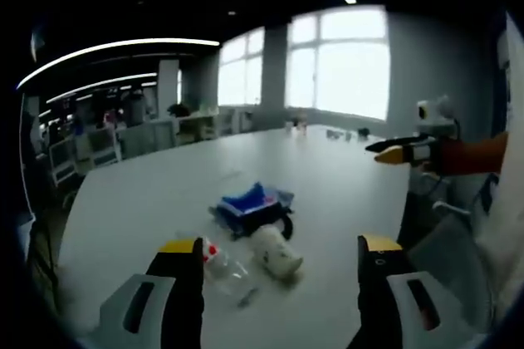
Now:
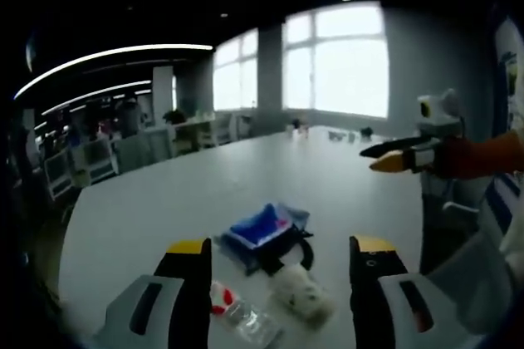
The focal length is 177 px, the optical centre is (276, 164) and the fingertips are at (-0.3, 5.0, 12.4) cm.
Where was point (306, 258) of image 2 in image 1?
[286, 230]
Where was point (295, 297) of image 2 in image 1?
[268, 254]
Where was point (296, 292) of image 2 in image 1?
[269, 249]
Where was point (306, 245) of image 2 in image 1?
[287, 220]
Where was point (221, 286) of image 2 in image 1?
[209, 240]
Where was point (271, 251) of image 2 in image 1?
[255, 220]
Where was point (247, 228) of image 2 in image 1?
[236, 199]
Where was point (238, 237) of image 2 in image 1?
[228, 206]
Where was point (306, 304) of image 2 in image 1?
[278, 261]
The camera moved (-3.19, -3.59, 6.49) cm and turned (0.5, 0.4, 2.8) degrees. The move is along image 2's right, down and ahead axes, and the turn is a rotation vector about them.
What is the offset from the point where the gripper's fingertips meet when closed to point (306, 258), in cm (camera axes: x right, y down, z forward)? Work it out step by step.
In image 1: (286, 230)
Lens distortion: too large to triangulate
Depth ≈ 30.9 cm
Right of the camera ≈ 6.0 cm
Down from the camera ≈ 18.3 cm
From the fingertips = (right, down, depth) − fingertips = (6.0, 18.3, 30.9) − (-0.3, 5.0, 12.4) = (6.3, 13.3, 18.5) cm
If I closed now, would that point be between the fingertips? no
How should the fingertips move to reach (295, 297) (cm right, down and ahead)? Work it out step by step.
In image 1: (268, 254)
Lens distortion: too large to triangulate
Depth ≈ 19.0 cm
Right of the camera ≈ 2.6 cm
Down from the camera ≈ 18.0 cm
From the fingertips = (right, down, depth) − fingertips = (2.6, 18.0, 19.0) − (-0.3, 5.0, 12.4) = (2.9, 13.0, 6.6) cm
If I closed now, would that point be between the fingertips? no
